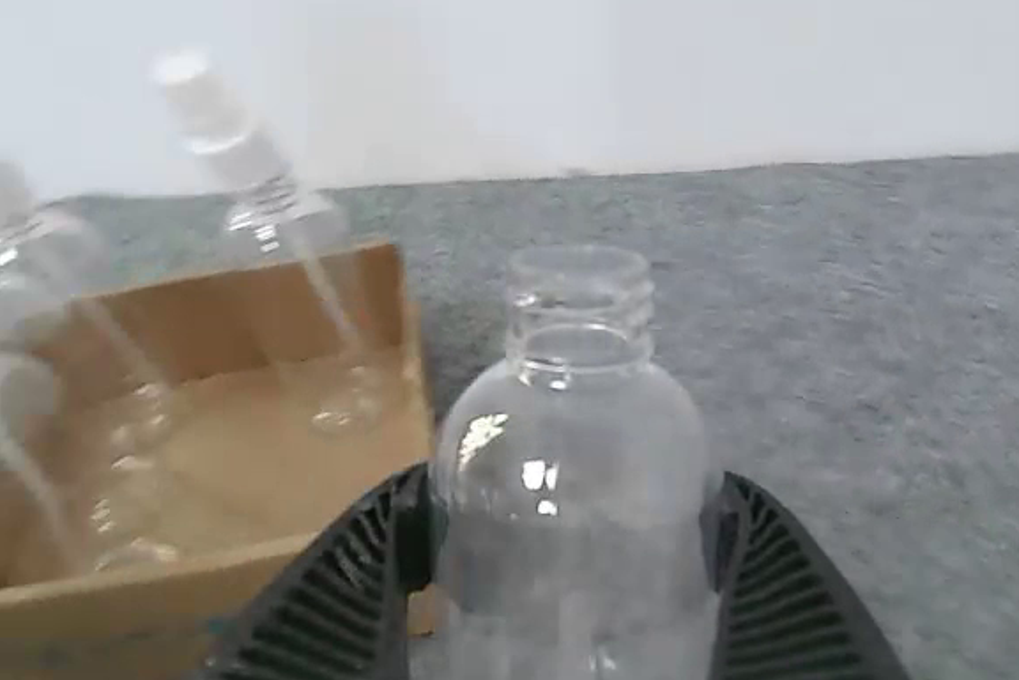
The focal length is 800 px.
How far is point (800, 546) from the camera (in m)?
0.107
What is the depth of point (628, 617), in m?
0.116
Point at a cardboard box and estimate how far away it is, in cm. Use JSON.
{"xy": [257, 480], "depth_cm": 30.5}
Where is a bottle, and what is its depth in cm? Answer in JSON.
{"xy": [575, 489], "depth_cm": 11.2}
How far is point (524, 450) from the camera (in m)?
0.115
